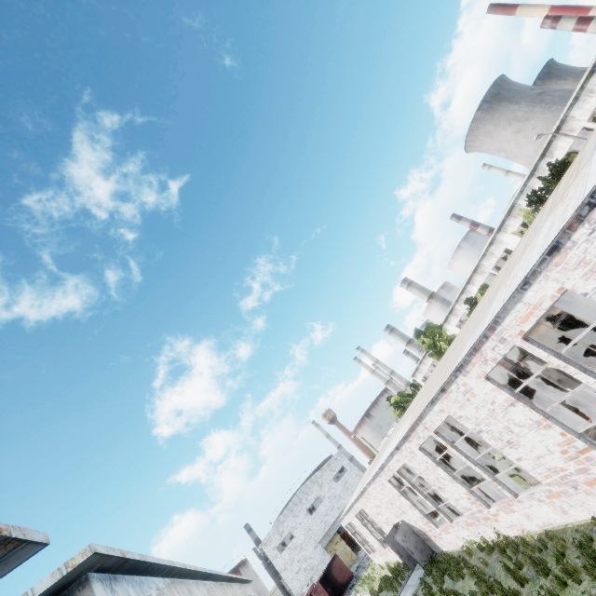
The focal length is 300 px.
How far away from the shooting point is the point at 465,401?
9.84 metres

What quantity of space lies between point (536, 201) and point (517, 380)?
11.8m

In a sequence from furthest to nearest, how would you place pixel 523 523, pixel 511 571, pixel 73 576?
pixel 523 523 > pixel 511 571 > pixel 73 576

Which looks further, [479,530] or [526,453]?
[479,530]

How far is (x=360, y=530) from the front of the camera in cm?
2695

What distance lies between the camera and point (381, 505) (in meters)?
20.1

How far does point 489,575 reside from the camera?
11.3m

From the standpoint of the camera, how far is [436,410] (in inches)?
437

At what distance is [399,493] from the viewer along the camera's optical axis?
1711 centimetres

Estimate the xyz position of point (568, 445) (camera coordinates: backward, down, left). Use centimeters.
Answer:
(-796, 395, -723)

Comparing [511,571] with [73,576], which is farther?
[511,571]

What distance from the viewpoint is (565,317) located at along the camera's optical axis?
16375 mm

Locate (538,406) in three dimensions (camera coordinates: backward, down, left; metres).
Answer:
(-8.27, 3.01, -6.68)

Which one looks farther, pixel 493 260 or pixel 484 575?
pixel 493 260

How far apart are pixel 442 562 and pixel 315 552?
37819mm

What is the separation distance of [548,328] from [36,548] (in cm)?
2415

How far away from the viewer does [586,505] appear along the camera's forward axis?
8.51 meters

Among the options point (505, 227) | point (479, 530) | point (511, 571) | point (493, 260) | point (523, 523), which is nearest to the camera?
point (511, 571)

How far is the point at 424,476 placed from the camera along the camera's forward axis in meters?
14.2

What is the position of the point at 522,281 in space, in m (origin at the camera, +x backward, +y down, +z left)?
(-6.73, -0.37, -5.08)

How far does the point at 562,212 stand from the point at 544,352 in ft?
10.7

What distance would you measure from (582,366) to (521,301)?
2.01m

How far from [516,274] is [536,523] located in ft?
30.2
